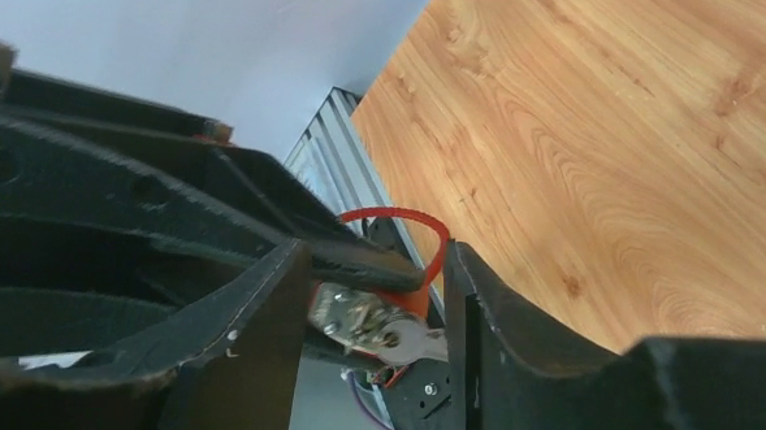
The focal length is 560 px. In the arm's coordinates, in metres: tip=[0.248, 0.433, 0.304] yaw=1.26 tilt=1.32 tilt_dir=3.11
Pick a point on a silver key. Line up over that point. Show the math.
Silver key: pixel (418, 338)
Spot straight below the gripper: (745, 314)
Gap right in the picture: about -0.010 m
Gap up in the picture: about -0.021 m
Picture right, in the arm's axes = (cos(yaw), sin(yaw)) = (cos(1.26), sin(1.26)) = (0.306, 0.952)
Picture up, in the arm's axes = (-sin(yaw), cos(yaw)) = (-0.952, 0.306)
Move = gap right * picture right + gap up * picture up = -0.010 * (0.306, 0.952) + (-0.021) * (-0.952, 0.306) = (0.017, -0.016) m
Target = tip + move = (0.248, 0.433) + (0.017, -0.016) = (0.265, 0.417) m
Distance to move = sqrt(0.017^2 + (-0.016)^2) = 0.023 m
Already lined up (within 0.02 m)? 0.023 >= 0.02, so no
